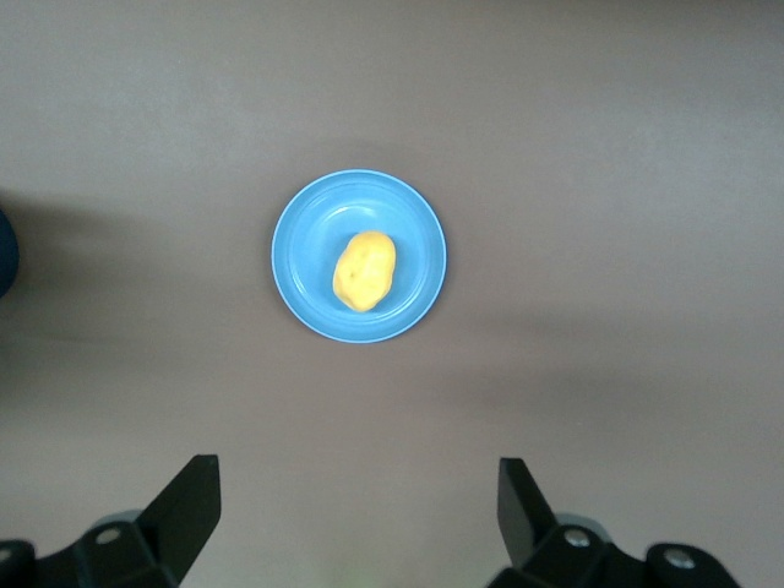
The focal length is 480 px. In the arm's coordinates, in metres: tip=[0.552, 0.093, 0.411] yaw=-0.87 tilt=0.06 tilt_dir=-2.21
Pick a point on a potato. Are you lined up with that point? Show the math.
Potato: at (365, 270)
Spot straight below the gripper: (377, 292)
Error right in the image ~ -0.012 m
Error up in the image ~ 0.025 m
Image right, in the arm's axes = (cos(yaw), sin(yaw)) = (cos(-0.87), sin(-0.87)) = (0.645, -0.764)
Image up, in the arm's axes = (-sin(yaw), cos(yaw)) = (0.764, 0.645)
Move = error right * image right + error up * image up = -0.012 * (0.645, -0.764) + 0.025 * (0.764, 0.645) = (0.011, 0.025) m
New position = tip + move = (0.552, 0.093) + (0.011, 0.025) = (0.563, 0.118) m
Distance to move = sqrt(0.011**2 + 0.025**2) = 0.027 m
Lined up (within 0.02 m)? 0.027 >= 0.02, so no
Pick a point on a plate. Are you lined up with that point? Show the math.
Plate: at (298, 263)
Spot straight below the gripper: (377, 292)
Error right in the image ~ -0.093 m
Error up in the image ~ 0.028 m
Image right, in the arm's axes = (cos(yaw), sin(yaw)) = (cos(-0.87), sin(-0.87)) = (0.645, -0.764)
Image up, in the arm's axes = (-sin(yaw), cos(yaw)) = (0.764, 0.645)
Move = error right * image right + error up * image up = -0.093 * (0.645, -0.764) + 0.028 * (0.764, 0.645) = (-0.039, 0.089) m
New position = tip + move = (0.552, 0.093) + (-0.039, 0.089) = (0.513, 0.182) m
Distance to move = sqrt((-0.039)**2 + 0.089**2) = 0.097 m
Lined up (within 0.02 m)? 0.097 >= 0.02, so no
